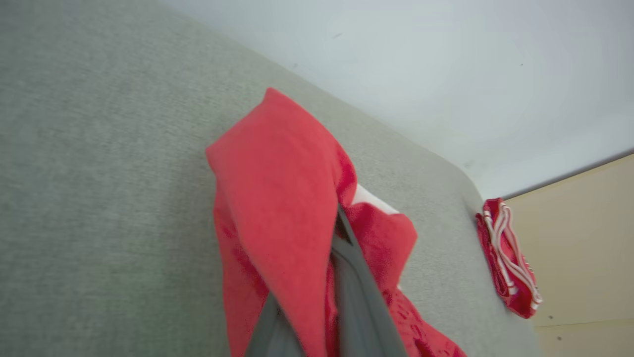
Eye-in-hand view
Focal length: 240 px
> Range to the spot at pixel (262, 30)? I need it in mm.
Roughly 443 millimetres from the viewpoint.
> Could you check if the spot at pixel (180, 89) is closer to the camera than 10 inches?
yes
